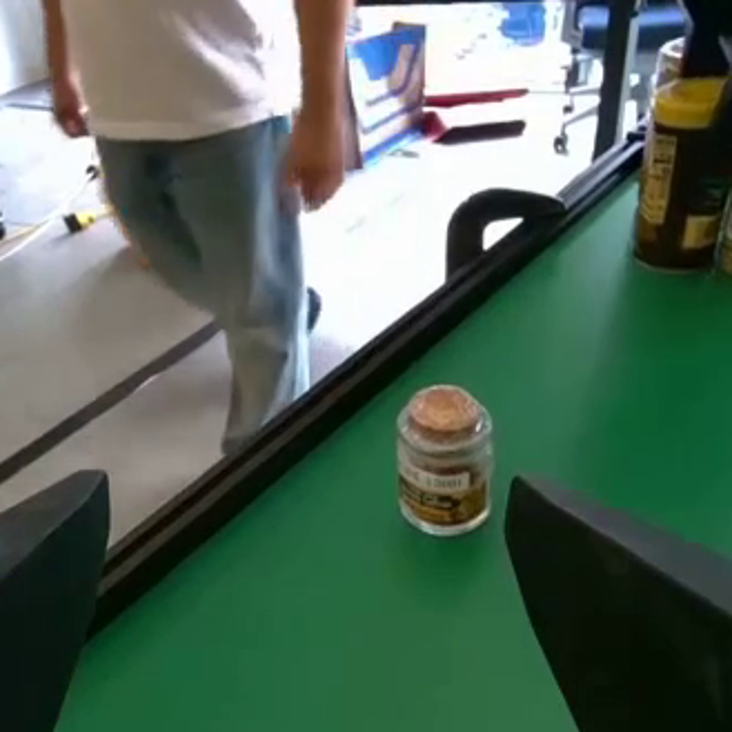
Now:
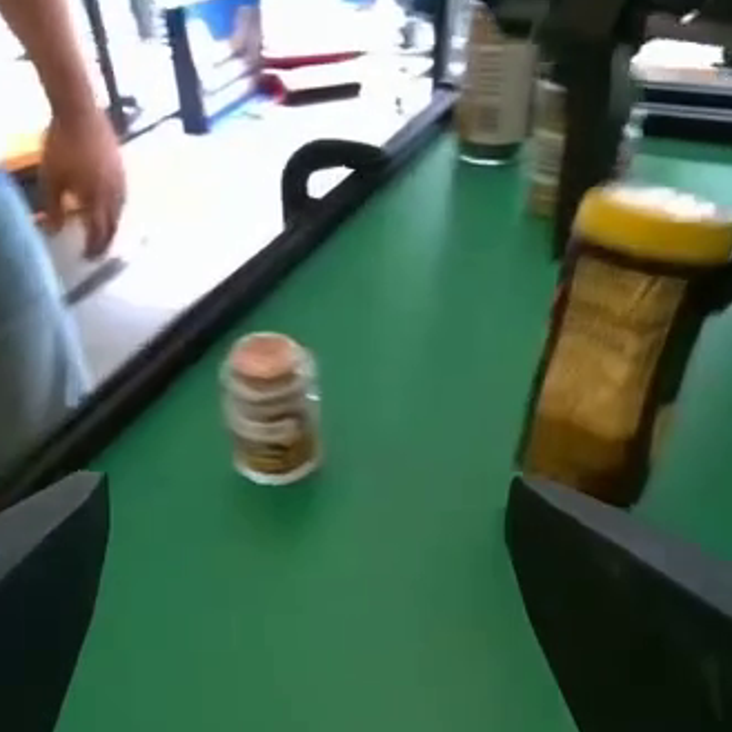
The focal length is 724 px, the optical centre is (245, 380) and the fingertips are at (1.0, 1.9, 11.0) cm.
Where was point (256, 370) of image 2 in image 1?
[435, 422]
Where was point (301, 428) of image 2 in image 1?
[473, 483]
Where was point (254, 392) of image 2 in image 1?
[430, 443]
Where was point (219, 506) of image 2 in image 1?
[383, 552]
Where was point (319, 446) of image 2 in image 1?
[488, 502]
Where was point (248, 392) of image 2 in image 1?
[424, 443]
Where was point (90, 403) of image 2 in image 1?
[252, 445]
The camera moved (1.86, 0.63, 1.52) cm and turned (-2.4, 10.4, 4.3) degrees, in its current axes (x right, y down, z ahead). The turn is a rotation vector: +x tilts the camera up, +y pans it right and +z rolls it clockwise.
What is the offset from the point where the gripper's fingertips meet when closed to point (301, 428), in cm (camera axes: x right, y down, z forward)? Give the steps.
Same point in image 1: (473, 483)
Lens distortion: small
With the camera's turn undone = (473, 483) rotated by (2.4, -10.4, -4.3) degrees = (340, 437)
Disparity in x = 340 - 301 = 39 px
Pixels from centre = 340 - 245 = 95 px
Depth = (focal length * move right - pixels from centre * move ahead) / disparity = (724 * 1.86 - 95 * 1.52) / 39 = (1346.64 - 144.4) / 39 = 1202.24 / 39 = 30.8 cm
Right of the camera = (x - centre x) * depth / focal length = (301 - 245) * 30.8 / 724 = 2.4 cm
Down from the camera = (y - centre y) * depth / focal length = (428 - 380) * 30.8 / 724 = 2.0 cm
Offset = (right, down, depth) - fingertips = (2.4, 2.0, 30.8) - (1.0, 1.9, 11.0) = (1.4, 0.1, 19.8) cm
Between the fingers? no
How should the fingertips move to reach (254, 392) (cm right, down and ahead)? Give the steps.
Same point in image 1: (430, 443)
Lens distortion: small
With the camera's turn undone = (430, 443) rotated by (2.4, -10.4, -4.3) degrees = (298, 402)
Disparity in x = 298 - 254 = 44 px
Pixels from centre = 298 - 245 = 53 px
Depth = (focal length * move right - pixels from centre * move ahead) / disparity = (724 * 1.86 - 53 * 1.52) / 44 = (1346.64 - 80.56) / 44 = 1266.08 / 44 = 28.8 cm
Right of the camera = (x - centre x) * depth / focal length = (254 - 245) * 28.8 / 724 = 0.4 cm
Down from the camera = (y - centre y) * depth / focal length = (392 - 380) * 28.8 / 724 = 0.5 cm
Offset = (right, down, depth) - fingertips = (0.4, 0.5, 28.8) - (1.0, 1.9, 11.0) = (-0.6, -1.4, 17.8) cm
Between the fingers? no
